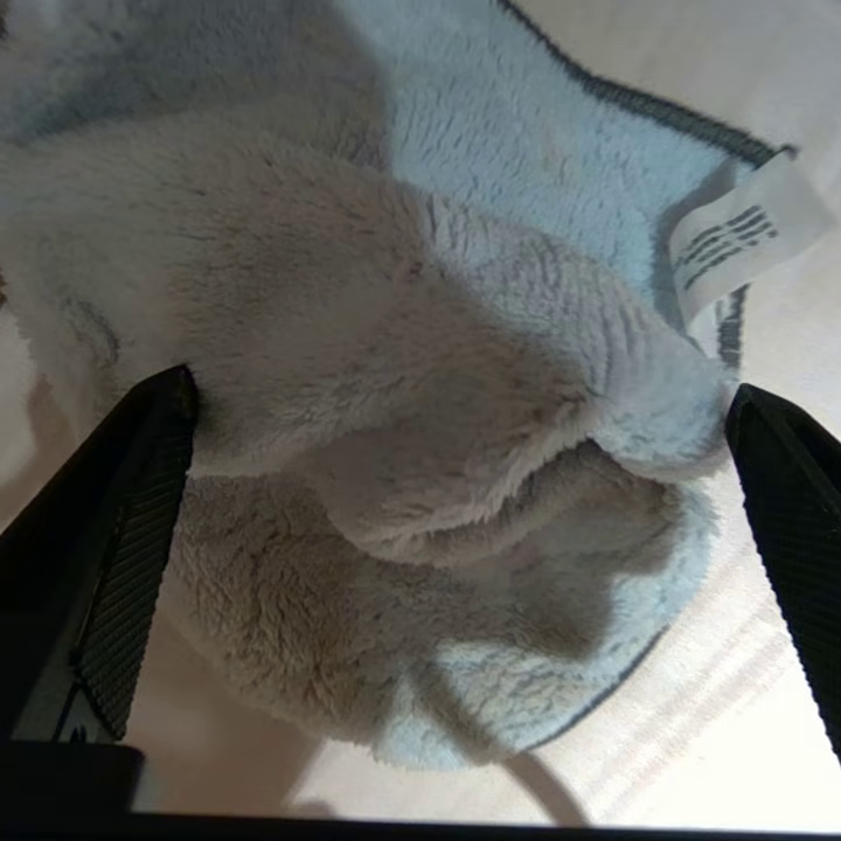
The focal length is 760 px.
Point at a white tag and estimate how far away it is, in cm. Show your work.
Pixel: (738, 233)
Edge pixels: (671, 277), (806, 176)
Size in pixels = √((806 - 671)² + (277 - 176)²) = 169 px
Real size ≈ 3.3 cm
Depth = focal length · real size / size in pixels = 760 · 3.3 / 169 = 14.8 cm
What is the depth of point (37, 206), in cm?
13.5
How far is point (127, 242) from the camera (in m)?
0.13
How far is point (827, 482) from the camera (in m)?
0.09
